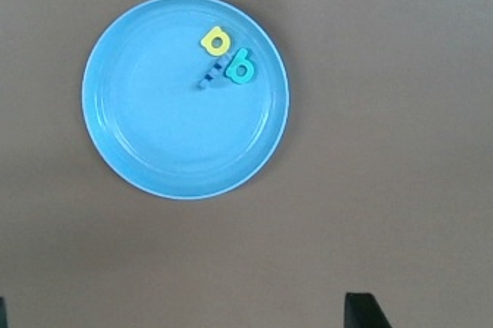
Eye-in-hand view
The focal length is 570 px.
Moving forward 800 mm along where it's aimed, does the hand stay short of the blue plate @ 166,136? (yes/no)
no
Determine whether the gripper is lined up with the blue plate @ 166,136 to a tolerance of 20 mm. (yes/no)
no
